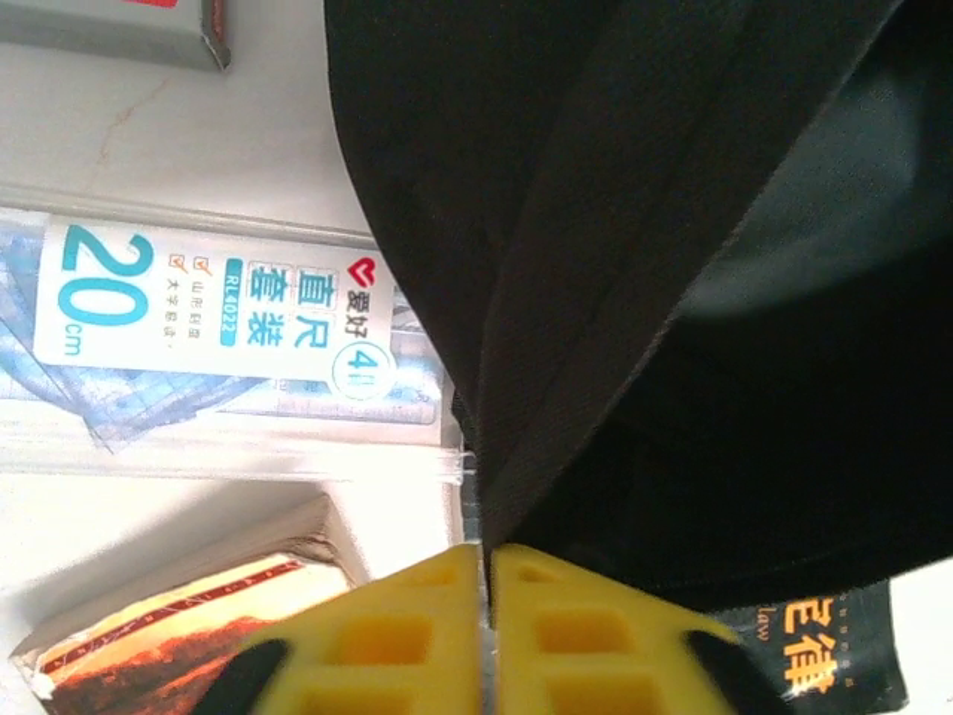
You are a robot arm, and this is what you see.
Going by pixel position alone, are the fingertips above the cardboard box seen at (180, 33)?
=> no
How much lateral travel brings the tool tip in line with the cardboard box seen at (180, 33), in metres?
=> 0.084 left
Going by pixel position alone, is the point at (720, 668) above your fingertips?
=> no
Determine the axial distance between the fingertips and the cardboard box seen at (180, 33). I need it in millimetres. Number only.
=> 112
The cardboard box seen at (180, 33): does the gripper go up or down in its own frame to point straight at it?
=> up
